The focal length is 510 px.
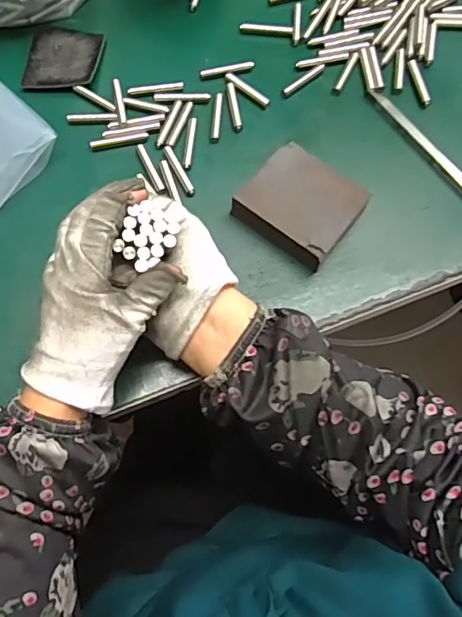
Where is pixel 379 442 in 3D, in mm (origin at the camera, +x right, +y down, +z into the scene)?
(87, 77, 317)

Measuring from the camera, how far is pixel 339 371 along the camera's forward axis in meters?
0.326

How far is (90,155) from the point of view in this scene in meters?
0.410

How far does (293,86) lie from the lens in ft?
1.443

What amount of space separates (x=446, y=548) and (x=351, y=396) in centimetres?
8.9

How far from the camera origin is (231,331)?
32.1 centimetres

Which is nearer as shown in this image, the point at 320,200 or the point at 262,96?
the point at 320,200

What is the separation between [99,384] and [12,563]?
0.335 feet

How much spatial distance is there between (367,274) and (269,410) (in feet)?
0.468

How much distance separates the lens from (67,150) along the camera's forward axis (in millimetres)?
409

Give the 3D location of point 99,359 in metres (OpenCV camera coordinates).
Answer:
(-0.077, 0.028, 0.296)

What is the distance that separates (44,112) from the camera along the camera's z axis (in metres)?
0.416

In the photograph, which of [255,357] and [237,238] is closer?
[255,357]

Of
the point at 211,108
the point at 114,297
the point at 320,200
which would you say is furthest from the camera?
the point at 211,108

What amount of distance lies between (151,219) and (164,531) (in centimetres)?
32.7

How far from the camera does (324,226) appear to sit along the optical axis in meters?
0.374

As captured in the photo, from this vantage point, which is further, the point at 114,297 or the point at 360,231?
the point at 360,231

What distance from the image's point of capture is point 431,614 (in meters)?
0.242

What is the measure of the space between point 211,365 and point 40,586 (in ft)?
0.506

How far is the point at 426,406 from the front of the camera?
338mm

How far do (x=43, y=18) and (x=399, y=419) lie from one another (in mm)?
461

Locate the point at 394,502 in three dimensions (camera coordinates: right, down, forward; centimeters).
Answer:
(9.4, 11.1, 31.8)

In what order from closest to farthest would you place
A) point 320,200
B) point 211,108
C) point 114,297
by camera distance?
point 114,297, point 320,200, point 211,108
